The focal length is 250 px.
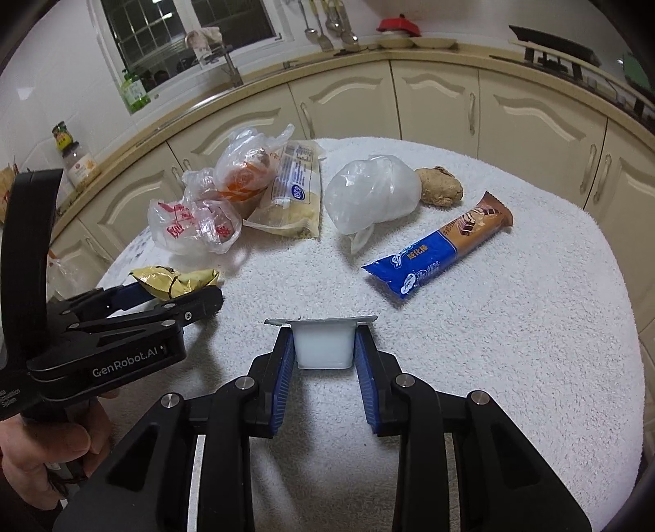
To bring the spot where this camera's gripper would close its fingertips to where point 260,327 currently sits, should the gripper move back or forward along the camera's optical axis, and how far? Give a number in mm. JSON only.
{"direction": "forward", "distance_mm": 28}

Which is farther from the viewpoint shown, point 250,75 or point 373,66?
point 250,75

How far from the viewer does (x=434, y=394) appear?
67 mm

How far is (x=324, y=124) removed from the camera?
843 millimetres

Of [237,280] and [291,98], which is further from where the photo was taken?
[291,98]

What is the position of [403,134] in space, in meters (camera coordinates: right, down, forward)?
(0.373, -0.607, 0.992)

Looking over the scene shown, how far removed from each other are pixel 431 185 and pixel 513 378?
14.7cm

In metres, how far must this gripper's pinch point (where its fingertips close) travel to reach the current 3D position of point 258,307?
0.059

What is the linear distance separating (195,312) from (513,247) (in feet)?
0.693

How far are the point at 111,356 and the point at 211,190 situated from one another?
0.493 ft

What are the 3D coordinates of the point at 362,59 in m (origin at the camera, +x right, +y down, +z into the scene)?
(0.158, -0.802, 0.717)

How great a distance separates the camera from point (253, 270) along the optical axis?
0.631 ft

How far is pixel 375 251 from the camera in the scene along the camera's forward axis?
172 millimetres

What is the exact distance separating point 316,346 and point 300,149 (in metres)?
0.211

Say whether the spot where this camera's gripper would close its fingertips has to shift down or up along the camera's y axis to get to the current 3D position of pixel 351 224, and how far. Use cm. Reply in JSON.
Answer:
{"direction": "up", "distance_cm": 6.4}

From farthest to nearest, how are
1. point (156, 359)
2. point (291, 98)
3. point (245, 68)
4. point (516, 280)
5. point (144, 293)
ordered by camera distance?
point (245, 68), point (291, 98), point (144, 293), point (516, 280), point (156, 359)

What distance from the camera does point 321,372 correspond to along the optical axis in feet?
0.417

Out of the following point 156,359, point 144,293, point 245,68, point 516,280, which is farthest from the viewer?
point 245,68

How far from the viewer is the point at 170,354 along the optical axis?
0.096 metres

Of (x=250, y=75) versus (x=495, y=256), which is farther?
(x=250, y=75)

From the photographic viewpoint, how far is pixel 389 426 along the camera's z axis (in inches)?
2.47

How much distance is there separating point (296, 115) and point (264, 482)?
951 millimetres

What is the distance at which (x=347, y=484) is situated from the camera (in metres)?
0.085

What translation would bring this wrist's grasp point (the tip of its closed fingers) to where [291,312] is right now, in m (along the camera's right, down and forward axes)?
(-0.020, -0.009, 0.029)

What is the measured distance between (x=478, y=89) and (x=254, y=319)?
87.5cm

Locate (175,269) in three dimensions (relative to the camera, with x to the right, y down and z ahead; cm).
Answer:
(-14.6, 0.2, 22.3)

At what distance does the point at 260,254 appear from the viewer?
0.664 ft
